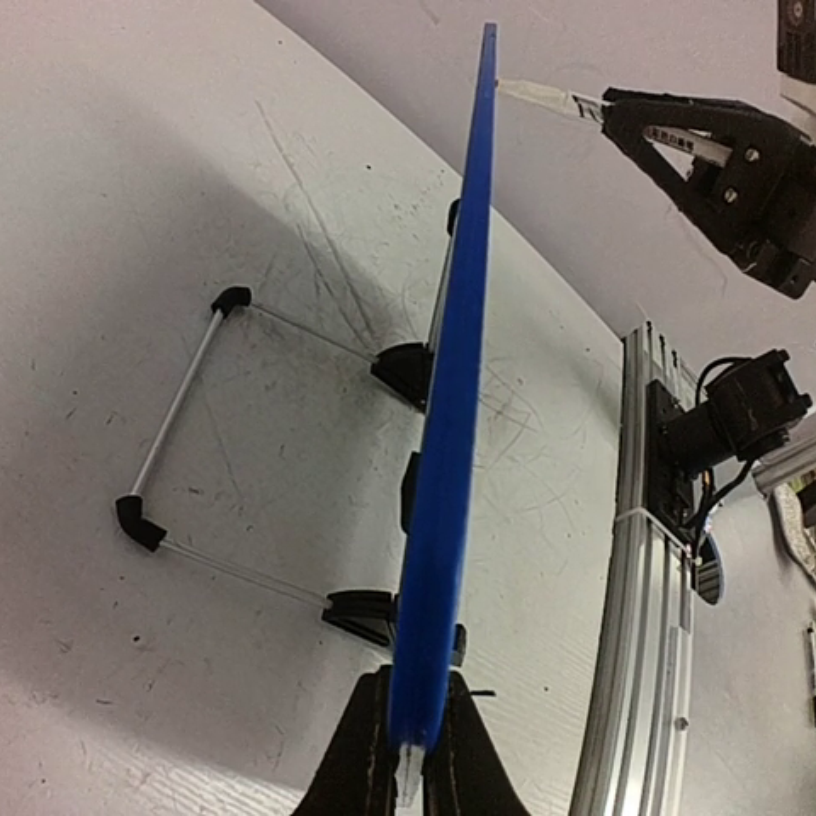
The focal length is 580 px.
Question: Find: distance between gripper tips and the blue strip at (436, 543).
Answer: Estimated at 50 mm.

